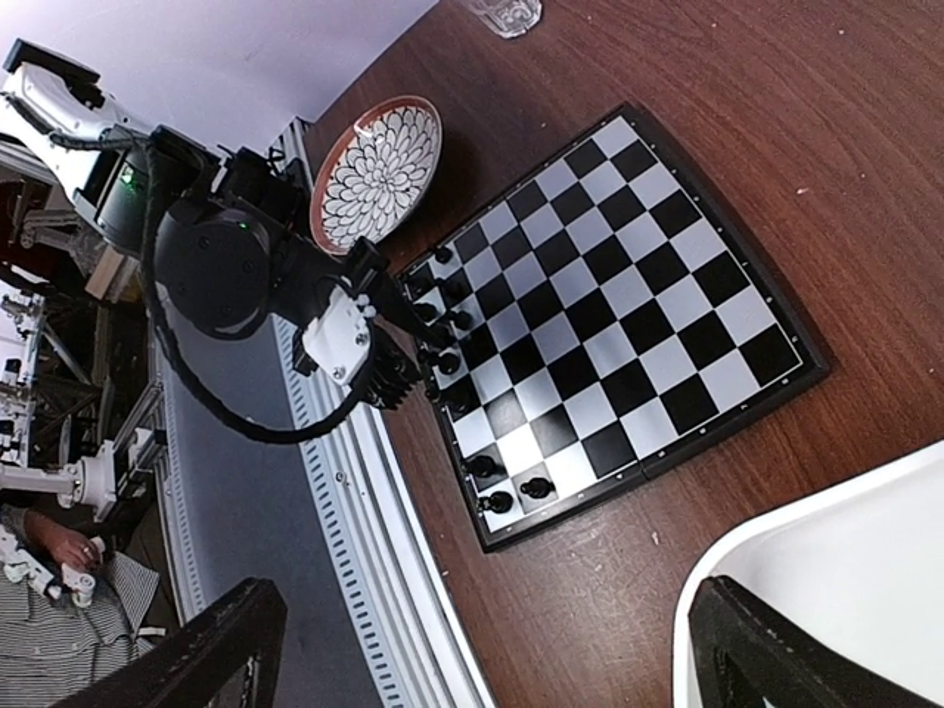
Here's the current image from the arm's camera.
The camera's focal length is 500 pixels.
Relative to the hand, does the board at [634, 335] fall on the left or right? Reply in plain English. -> The answer is right.
How far is the board at [634, 335] beyond where the jaws currently end, along the gripper axis? No need to be exact. Reply in plain English. -> 25 cm from the fingertips.
In a straight line, how far is the black pawn at [536, 487] from the fingertips? No need to be exact. Reply in plain English. -> Around 26 cm to the black pawn at [536, 487].
